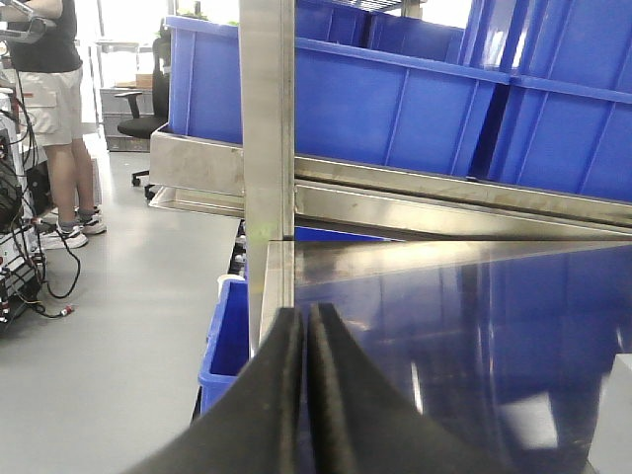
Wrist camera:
So how far away from us is the person at (49, 110) in this picture? Reply in plain English. The depth is 2.4 metres.
How far does the camera sit from the surface at (93, 278)? Reply in plain English. 2.4 metres, roughly.
Tell me which of the surface at (23, 317) and the surface at (203, 98) sits nearer to the lens. Reply in plain English. The surface at (203, 98) is closest.
